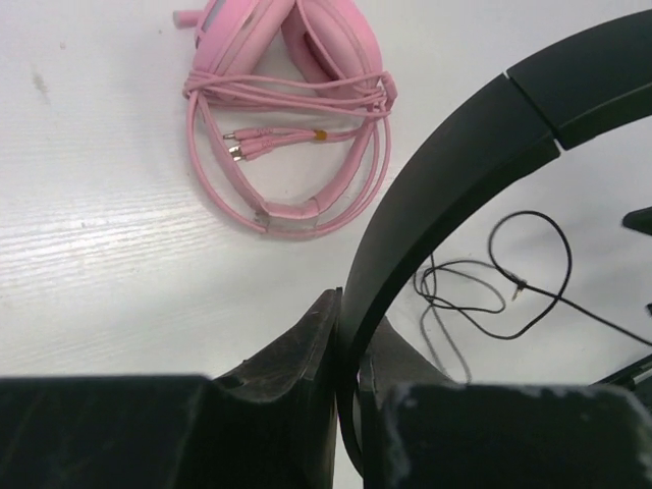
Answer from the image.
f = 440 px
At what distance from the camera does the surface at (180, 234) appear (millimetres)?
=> 393
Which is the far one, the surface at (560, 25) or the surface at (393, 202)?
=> surface at (560, 25)
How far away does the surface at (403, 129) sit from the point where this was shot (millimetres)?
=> 477
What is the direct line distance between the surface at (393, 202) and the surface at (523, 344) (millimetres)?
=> 510
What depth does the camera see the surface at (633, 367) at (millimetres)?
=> 591
